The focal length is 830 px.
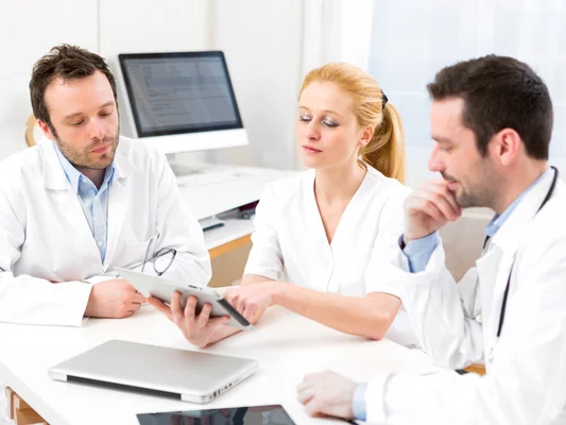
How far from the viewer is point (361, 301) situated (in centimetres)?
174

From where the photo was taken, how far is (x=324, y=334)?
67.5 inches

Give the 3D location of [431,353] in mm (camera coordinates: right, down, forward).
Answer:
(275, 260, 1536)

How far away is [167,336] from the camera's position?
5.49 ft

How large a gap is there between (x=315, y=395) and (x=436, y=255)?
36 centimetres

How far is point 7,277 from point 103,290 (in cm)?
21

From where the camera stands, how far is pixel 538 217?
1302mm

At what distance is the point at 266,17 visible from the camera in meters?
3.82

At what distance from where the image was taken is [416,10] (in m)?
3.46

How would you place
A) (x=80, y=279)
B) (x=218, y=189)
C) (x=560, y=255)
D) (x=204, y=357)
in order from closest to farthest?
(x=560, y=255), (x=204, y=357), (x=80, y=279), (x=218, y=189)

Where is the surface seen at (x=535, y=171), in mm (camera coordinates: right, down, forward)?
(410, -66, 1347)

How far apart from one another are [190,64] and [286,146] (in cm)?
59

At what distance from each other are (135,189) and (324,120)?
516mm

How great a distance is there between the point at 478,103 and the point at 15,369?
0.93 m

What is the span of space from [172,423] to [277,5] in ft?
9.15

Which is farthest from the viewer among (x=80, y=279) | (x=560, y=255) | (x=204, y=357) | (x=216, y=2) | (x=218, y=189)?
(x=216, y=2)

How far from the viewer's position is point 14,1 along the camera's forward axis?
2923 millimetres

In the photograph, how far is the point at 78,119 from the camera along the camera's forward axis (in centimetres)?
201

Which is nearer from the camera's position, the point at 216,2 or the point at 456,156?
the point at 456,156

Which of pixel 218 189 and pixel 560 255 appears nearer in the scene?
pixel 560 255

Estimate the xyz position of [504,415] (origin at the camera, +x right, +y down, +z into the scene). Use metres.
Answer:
(0.32, 0.29, 1.19)

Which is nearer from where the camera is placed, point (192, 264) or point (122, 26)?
point (192, 264)

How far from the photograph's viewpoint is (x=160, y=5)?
365 cm
